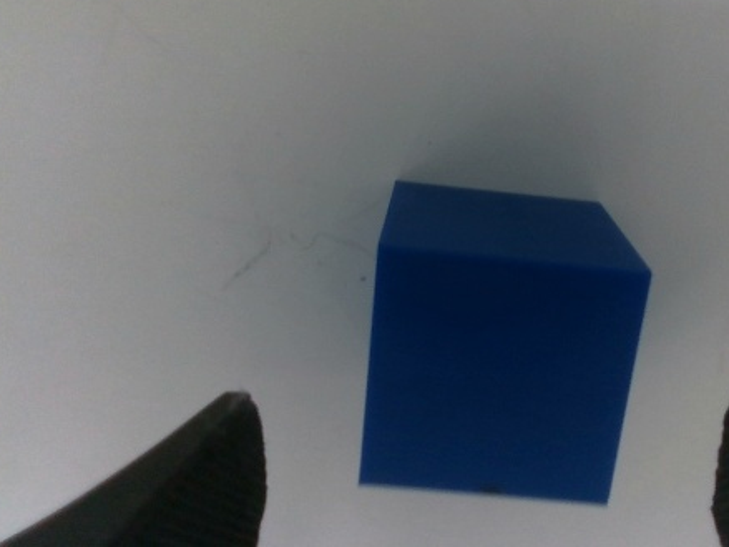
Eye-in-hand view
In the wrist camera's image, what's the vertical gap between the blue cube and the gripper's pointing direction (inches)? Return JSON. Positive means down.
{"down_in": -0.3}

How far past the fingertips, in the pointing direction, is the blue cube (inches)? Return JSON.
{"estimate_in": 0.9}

